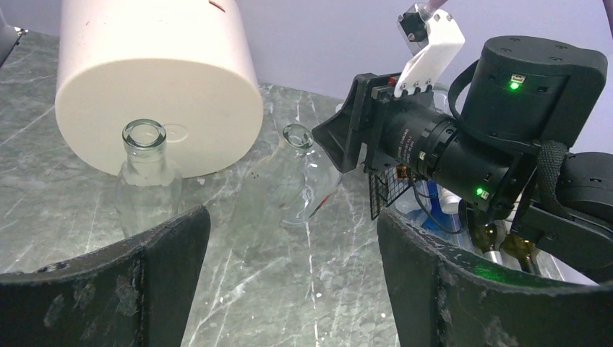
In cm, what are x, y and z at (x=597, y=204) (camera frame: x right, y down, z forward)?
(17.8, 1.8, 18.8)

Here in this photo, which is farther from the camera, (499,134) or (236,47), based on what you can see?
(236,47)

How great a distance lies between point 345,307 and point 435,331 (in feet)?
1.393

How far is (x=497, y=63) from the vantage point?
194mm

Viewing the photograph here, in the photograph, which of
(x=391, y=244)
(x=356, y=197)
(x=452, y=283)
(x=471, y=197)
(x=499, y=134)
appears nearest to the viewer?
(x=452, y=283)

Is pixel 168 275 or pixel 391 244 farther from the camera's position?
pixel 391 244

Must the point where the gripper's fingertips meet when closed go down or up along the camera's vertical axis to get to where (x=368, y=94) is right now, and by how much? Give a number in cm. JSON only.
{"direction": "up", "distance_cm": 8.8}

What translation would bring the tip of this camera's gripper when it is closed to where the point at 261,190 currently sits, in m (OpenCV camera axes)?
(-0.039, -0.002, 0.171)

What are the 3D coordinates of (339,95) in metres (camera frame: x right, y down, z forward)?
(0.080, -0.190, 0.743)

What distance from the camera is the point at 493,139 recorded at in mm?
215

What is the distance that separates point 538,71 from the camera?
0.183 metres

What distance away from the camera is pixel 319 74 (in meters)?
0.689

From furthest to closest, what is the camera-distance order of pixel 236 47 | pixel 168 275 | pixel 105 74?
pixel 236 47 → pixel 105 74 → pixel 168 275

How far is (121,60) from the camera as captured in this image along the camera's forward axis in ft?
0.920

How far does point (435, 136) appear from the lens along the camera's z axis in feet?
0.835

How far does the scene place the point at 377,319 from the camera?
486 millimetres

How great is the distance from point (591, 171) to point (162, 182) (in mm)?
323

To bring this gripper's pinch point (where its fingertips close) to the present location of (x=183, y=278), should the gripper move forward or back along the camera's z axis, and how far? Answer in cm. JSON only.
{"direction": "back", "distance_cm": 3.4}

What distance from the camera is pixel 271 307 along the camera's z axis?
1.451 ft

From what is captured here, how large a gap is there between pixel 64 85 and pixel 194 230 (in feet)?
0.864

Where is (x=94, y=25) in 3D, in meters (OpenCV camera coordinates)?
(-0.206, -0.146, 0.301)

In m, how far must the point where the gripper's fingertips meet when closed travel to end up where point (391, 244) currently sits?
0.048

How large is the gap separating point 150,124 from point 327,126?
17.9cm

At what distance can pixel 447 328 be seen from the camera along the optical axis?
79 mm

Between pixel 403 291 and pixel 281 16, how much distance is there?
574 millimetres

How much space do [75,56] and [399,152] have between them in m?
0.317
